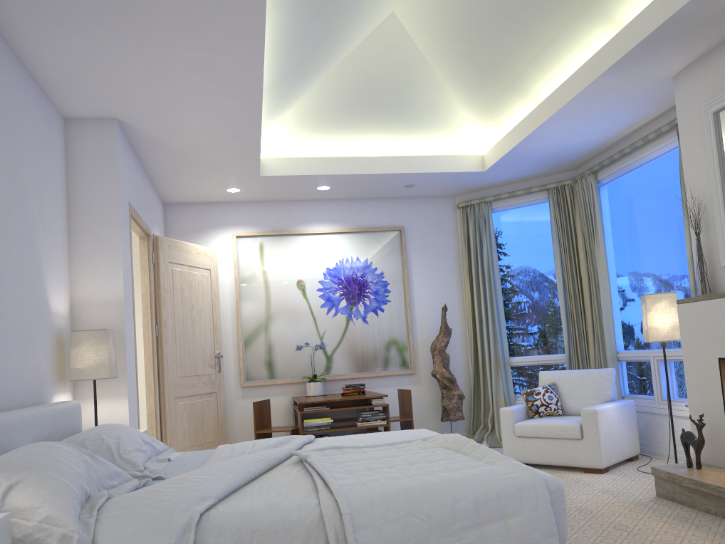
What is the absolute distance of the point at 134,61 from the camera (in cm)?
326

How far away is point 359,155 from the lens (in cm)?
566

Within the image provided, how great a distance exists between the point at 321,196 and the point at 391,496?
4.53m

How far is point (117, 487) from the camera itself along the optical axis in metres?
2.17

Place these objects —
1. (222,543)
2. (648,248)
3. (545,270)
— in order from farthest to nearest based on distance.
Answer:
(545,270) → (648,248) → (222,543)

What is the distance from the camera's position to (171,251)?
205 inches

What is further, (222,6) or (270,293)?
(270,293)

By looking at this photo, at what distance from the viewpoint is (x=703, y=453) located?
3604mm

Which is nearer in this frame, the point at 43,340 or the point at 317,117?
the point at 43,340

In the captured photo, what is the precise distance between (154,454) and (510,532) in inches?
73.3

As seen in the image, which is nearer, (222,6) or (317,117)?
(222,6)

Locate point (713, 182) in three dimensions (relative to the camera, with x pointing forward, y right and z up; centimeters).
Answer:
(358, 198, 50)

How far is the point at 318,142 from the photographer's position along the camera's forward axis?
5.48 meters

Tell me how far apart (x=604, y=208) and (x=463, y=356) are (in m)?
1.93

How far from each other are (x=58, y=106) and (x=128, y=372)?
1.61 m

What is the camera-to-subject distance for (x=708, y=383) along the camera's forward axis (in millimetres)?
3549

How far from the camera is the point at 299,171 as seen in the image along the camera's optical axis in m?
5.40

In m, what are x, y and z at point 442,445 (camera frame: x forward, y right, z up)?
(2.49, 0.32, -0.69)

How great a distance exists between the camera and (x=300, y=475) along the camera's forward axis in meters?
2.16

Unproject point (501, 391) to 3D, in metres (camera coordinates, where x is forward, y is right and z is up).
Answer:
(6.03, 1.34, -1.16)

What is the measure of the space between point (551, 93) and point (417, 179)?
1.64 metres

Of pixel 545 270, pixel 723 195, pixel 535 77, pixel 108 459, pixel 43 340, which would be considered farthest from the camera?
pixel 545 270

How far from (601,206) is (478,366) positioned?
1864 mm
